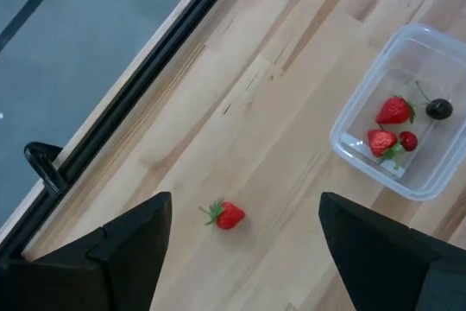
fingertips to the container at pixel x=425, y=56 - 24cm right / 6cm up / 27cm forward
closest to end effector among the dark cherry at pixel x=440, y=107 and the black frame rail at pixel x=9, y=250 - the dark cherry
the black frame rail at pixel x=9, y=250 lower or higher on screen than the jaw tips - lower
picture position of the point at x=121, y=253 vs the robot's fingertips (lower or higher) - lower
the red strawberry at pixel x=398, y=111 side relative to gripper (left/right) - right
